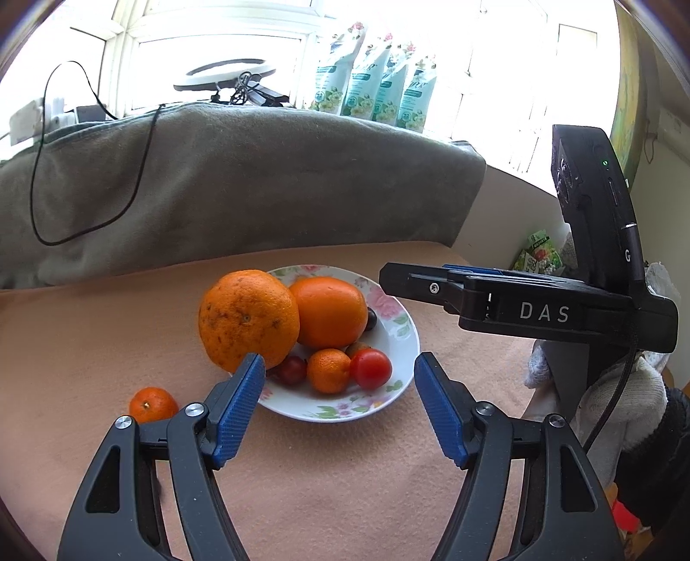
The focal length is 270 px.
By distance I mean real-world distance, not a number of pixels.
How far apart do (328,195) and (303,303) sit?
0.538 feet

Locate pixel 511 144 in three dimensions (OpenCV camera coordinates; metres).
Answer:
(1.159, -0.964, 1.326)

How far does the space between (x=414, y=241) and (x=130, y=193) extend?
42.0cm

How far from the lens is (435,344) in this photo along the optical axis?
0.271 metres

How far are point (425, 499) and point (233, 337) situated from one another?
7.02 inches

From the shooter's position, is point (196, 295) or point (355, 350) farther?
point (196, 295)

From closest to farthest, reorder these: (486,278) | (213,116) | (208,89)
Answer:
(486,278), (213,116), (208,89)

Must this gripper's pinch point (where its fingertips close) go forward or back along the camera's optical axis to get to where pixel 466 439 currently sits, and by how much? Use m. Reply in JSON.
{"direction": "back", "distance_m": 0.068}

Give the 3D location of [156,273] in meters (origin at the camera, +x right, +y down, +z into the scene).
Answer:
(-0.219, -0.016, 0.261)

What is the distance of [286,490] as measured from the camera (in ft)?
0.451

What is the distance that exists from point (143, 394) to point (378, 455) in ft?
0.589

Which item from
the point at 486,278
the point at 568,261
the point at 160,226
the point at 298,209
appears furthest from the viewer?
the point at 568,261

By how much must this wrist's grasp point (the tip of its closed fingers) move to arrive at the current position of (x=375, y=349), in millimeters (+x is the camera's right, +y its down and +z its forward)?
(27, 13, 67)

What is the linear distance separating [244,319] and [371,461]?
137 mm

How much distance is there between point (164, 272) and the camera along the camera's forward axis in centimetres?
26.4

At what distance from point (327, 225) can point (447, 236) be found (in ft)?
0.806

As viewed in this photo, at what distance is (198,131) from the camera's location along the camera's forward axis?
7.85 inches

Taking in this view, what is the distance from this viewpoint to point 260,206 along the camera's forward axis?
0.901ft

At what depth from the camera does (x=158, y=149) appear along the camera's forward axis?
7.53 inches

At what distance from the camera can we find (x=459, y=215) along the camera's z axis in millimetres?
431

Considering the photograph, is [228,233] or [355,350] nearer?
[355,350]

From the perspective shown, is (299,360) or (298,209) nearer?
(299,360)

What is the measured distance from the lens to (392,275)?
0.468 feet

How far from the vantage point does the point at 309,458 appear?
0.161 meters

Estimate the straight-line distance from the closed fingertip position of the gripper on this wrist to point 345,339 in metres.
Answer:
0.084

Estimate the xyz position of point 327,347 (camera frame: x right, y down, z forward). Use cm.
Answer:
(-1.0, 4.9, 21.2)

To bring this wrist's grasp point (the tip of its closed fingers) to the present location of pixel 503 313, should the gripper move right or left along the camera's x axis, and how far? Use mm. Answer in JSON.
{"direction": "right", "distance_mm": 58}
